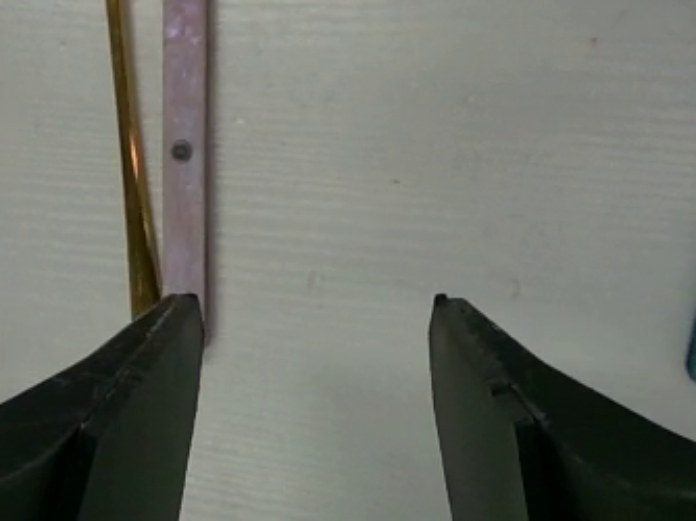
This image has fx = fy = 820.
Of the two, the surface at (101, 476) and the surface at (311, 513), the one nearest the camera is the surface at (101, 476).
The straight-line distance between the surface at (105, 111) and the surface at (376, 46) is 78 millimetres.
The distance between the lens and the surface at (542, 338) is 220 millimetres.
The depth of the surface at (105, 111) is 227 millimetres.
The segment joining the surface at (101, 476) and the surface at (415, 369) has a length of 145 millimetres.
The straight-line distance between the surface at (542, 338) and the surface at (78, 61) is 149 millimetres.
